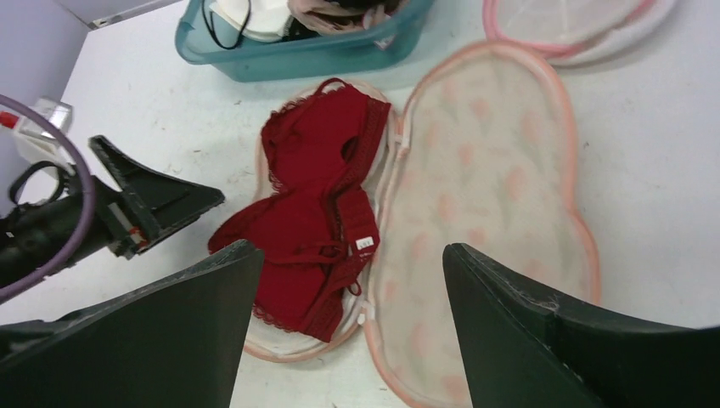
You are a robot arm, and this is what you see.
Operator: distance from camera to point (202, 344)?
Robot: Roughly 0.097m from the viewpoint.
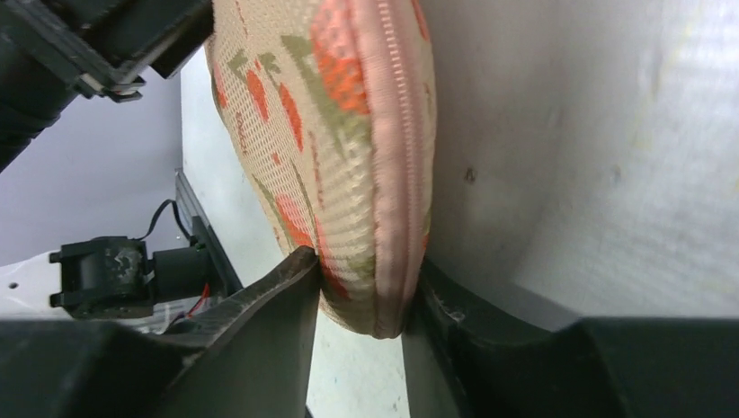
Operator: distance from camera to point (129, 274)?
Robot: Roughly 0.413m from the viewpoint.
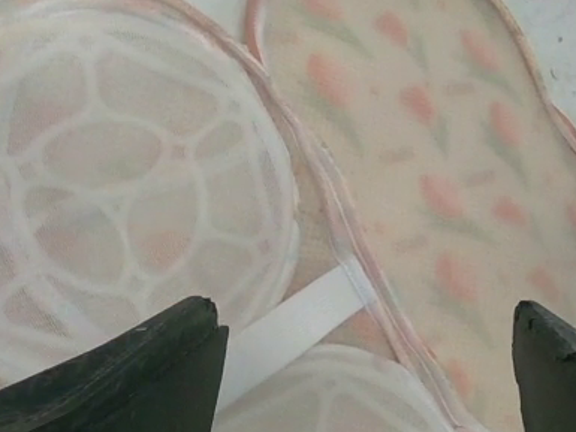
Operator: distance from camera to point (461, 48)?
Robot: Roughly 0.371m from the viewpoint.
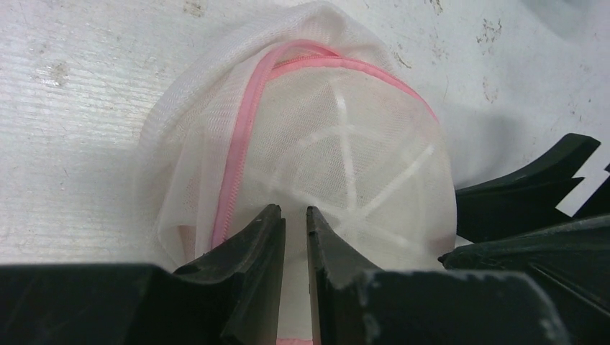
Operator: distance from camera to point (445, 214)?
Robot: Roughly 0.181m from the viewpoint.
